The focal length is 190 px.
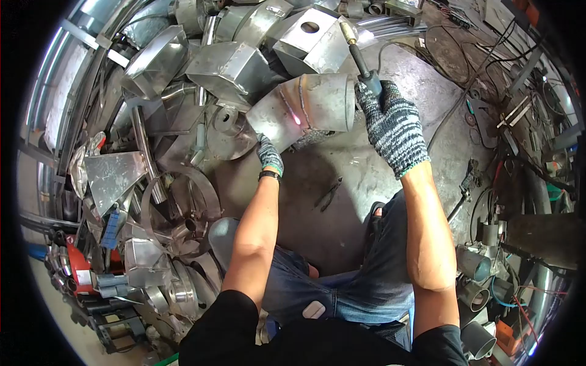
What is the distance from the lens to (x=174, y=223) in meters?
1.029

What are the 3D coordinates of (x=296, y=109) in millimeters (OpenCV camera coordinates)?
(-27, -221, 578)

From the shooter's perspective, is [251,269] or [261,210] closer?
[251,269]

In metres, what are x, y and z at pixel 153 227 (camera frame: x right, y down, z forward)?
(-1.173, 0.387, 1.062)

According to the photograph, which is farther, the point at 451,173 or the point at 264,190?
the point at 451,173

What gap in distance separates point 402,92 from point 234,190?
1.026 meters

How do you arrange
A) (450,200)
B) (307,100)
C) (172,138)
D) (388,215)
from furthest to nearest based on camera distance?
(172,138), (450,200), (307,100), (388,215)

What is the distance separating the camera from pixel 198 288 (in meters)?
0.839

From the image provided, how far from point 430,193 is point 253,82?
0.804m

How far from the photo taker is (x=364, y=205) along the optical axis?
2.564ft

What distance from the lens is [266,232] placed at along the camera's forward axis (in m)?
0.416

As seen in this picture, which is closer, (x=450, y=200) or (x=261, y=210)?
(x=261, y=210)

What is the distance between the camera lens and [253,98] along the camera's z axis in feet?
2.807

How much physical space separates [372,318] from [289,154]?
75.7 cm

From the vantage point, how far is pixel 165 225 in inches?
40.67

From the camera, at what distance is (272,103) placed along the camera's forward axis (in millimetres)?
585

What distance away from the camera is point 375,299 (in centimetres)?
35.8

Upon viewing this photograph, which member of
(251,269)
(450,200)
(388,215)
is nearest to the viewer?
(251,269)

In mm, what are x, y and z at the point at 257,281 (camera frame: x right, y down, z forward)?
(-85, 185, 289)

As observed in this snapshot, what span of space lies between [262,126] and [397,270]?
563mm

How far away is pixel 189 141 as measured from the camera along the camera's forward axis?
0.918 metres

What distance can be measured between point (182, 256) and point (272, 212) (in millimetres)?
952

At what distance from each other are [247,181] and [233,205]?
15.7 centimetres
